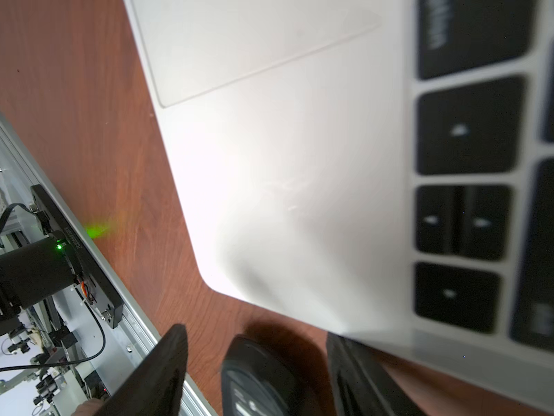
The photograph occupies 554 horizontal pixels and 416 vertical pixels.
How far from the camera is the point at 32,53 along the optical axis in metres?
0.175

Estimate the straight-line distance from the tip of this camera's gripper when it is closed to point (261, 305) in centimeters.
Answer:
2.2

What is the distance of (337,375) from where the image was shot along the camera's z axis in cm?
9.3

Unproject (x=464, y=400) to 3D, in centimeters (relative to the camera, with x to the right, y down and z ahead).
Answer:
(5.9, 5.7, 7.8)

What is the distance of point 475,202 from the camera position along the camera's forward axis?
5.9 centimetres

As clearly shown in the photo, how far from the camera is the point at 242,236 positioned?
0.105 metres

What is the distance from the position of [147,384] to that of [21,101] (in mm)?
324

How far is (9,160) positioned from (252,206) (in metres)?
0.501

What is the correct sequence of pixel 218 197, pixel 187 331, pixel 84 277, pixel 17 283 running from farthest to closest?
1. pixel 84 277
2. pixel 17 283
3. pixel 187 331
4. pixel 218 197

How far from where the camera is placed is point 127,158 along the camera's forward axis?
0.145 m

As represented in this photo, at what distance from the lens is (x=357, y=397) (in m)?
0.077

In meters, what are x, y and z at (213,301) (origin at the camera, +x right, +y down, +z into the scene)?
(-0.040, 0.054, 0.143)

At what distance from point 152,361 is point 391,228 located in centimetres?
8.3

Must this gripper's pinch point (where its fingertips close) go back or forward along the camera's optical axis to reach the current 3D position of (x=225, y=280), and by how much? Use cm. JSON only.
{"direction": "forward", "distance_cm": 2.9}

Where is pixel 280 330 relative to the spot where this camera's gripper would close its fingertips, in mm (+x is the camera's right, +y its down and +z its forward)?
(6, 7, 21)

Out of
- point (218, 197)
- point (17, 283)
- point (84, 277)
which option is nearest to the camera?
point (218, 197)

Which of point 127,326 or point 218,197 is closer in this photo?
point 218,197

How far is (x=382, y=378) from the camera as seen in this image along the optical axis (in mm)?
67

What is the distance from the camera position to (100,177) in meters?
0.178

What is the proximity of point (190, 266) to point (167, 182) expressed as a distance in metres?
0.052

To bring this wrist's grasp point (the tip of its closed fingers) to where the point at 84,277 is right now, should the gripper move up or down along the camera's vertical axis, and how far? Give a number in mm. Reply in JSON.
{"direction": "down", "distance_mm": 30}

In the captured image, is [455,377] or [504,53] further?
[455,377]

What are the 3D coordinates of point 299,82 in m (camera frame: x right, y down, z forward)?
(0.006, -0.034, 0.067)

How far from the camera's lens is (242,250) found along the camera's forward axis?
10.9cm

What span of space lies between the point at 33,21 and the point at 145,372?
0.237 metres

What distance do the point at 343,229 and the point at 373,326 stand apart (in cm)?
3.7

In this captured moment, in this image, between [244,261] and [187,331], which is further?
[187,331]
